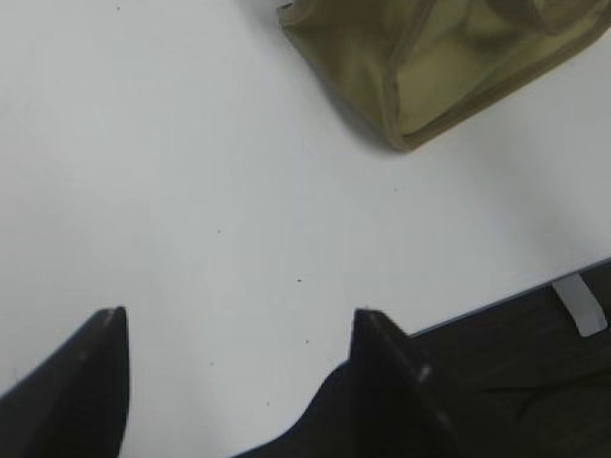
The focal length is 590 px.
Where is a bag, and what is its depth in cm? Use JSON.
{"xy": [419, 34], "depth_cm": 34.6}
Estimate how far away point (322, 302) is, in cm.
35.6
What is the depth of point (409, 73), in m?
0.39
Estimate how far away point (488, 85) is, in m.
0.43
